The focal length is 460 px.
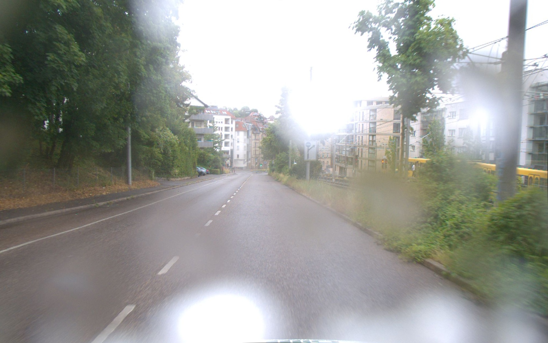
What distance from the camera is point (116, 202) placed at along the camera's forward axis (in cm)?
2075

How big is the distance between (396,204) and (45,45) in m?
11.7

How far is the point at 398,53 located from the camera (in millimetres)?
12415

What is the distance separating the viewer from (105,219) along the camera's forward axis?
13948 mm

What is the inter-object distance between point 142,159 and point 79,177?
877cm

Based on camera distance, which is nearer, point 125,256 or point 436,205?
point 125,256

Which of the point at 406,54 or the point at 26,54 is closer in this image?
the point at 406,54

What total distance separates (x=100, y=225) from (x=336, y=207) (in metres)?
7.84

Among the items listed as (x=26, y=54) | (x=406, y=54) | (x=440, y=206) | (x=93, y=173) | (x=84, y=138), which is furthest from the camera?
(x=93, y=173)

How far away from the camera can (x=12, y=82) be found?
42.9ft

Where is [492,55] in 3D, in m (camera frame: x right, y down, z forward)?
(8.88, -4.45, 19.12)

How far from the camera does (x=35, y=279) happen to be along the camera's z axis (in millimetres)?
6252

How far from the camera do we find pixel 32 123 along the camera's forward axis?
1787cm

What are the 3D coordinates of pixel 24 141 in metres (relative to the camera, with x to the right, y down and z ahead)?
(-9.91, -1.01, 18.00)

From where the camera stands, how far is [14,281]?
6248 millimetres

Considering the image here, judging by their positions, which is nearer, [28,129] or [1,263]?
[1,263]

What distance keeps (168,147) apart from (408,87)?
118 feet

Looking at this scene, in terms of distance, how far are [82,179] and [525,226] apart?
22680 mm

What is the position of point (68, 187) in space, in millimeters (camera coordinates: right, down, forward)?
(-9700, 842, 21231)

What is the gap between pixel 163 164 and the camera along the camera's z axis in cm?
4499

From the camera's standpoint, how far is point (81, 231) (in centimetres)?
1134

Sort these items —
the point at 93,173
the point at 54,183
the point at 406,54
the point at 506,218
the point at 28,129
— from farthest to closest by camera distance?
the point at 93,173, the point at 54,183, the point at 28,129, the point at 406,54, the point at 506,218

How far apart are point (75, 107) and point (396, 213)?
16718 mm
